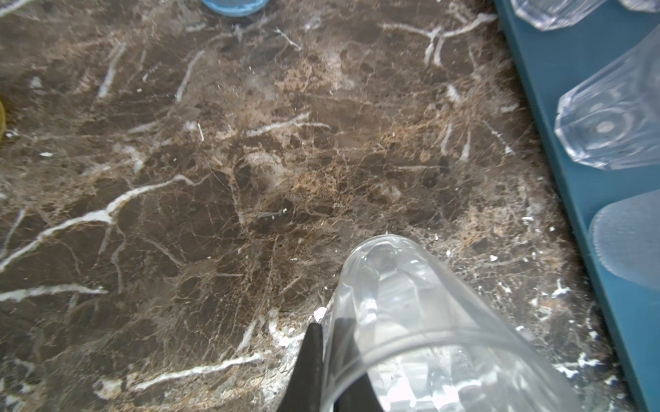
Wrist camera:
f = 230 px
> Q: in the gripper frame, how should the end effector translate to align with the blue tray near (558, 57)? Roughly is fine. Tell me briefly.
It needs 0.18m right and 0.10m up.
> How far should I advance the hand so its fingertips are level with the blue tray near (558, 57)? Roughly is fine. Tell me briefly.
About 0.15m along the axis.
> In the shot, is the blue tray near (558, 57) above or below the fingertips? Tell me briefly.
In the shot, the blue tray near (558, 57) is above the fingertips.
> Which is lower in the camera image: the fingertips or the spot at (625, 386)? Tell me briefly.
The spot at (625, 386) is lower in the camera image.
